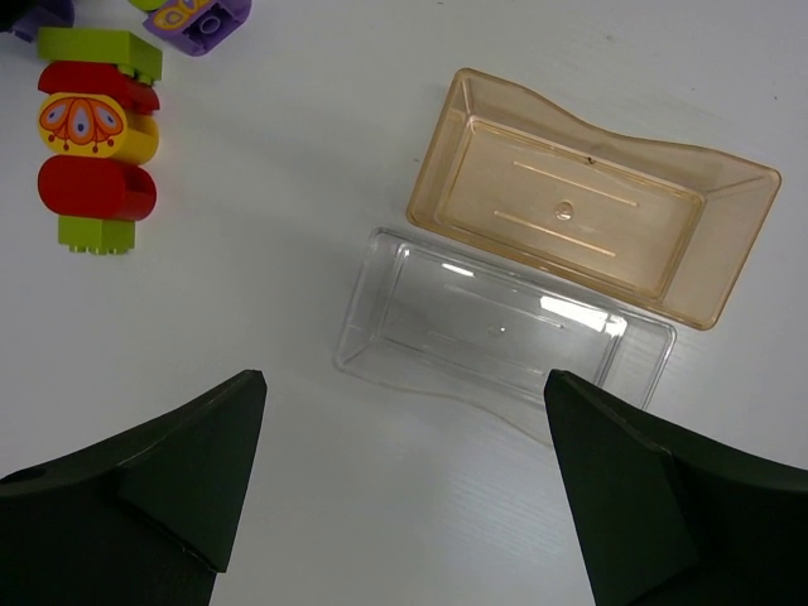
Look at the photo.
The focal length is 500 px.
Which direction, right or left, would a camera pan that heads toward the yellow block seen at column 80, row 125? left
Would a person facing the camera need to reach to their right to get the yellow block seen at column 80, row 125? yes
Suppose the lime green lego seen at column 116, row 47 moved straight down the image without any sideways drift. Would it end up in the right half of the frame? no
